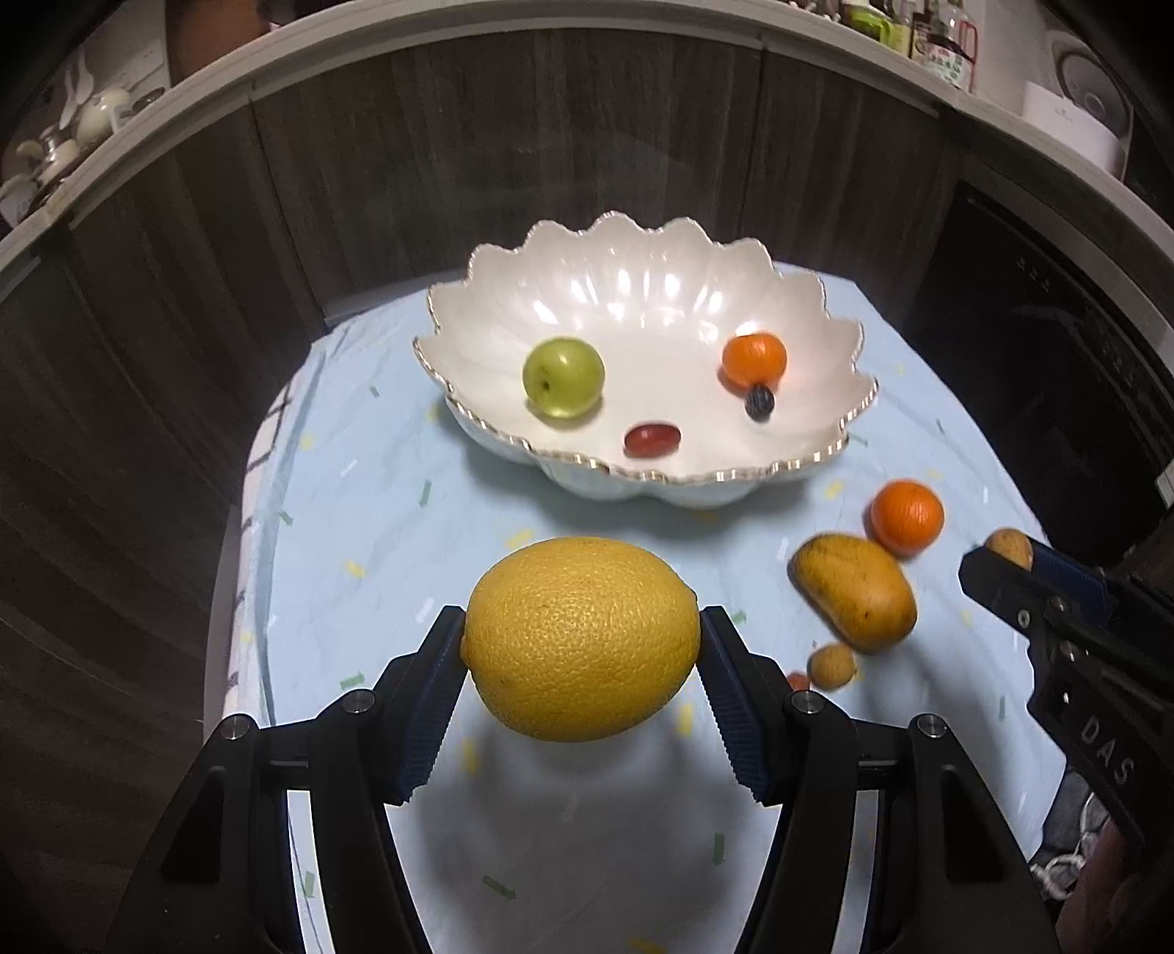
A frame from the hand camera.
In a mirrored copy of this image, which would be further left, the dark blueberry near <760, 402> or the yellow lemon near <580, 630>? the dark blueberry
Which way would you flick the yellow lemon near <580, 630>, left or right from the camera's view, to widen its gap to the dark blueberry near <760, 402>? left
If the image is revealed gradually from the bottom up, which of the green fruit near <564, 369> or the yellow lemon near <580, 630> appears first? the yellow lemon
